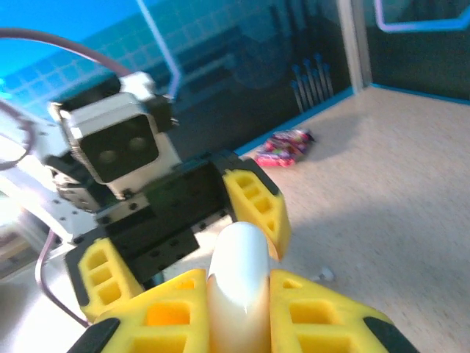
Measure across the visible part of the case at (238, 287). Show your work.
Real span: about 1.7 cm
Edges: (208, 287), (269, 287)
Apparent span = 269 - 208 = 61 px
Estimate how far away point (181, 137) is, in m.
0.782
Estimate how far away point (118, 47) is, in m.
0.646
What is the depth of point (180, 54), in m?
0.696
